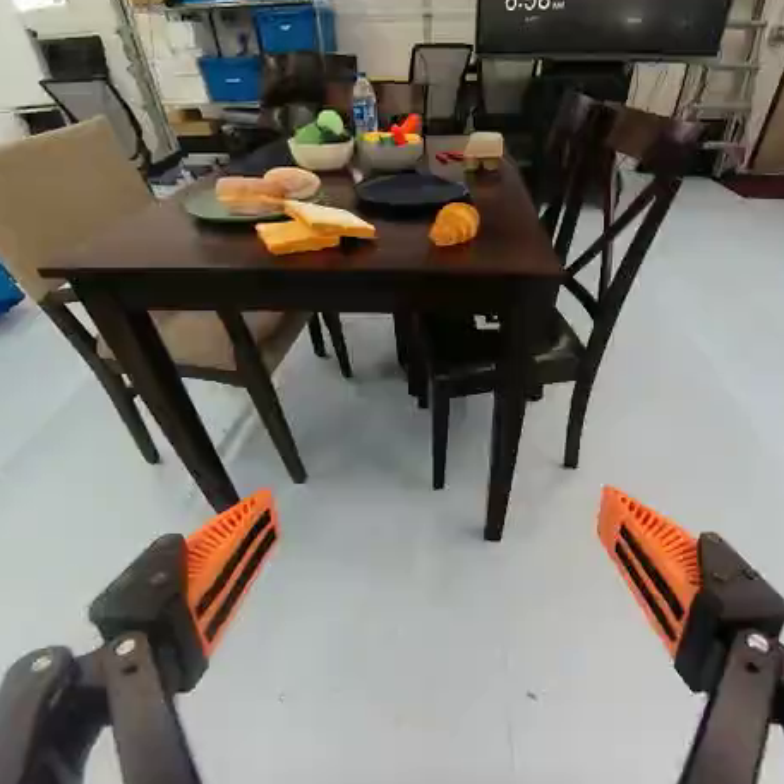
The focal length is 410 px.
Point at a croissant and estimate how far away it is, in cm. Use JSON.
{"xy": [453, 223], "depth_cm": 64.5}
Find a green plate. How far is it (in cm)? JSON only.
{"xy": [203, 210], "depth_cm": 73.6}
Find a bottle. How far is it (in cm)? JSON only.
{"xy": [364, 105], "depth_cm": 99.2}
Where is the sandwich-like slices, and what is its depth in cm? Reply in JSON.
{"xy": [297, 239], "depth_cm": 61.3}
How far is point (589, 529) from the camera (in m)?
1.075
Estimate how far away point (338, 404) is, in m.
1.449
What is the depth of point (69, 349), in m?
1.696
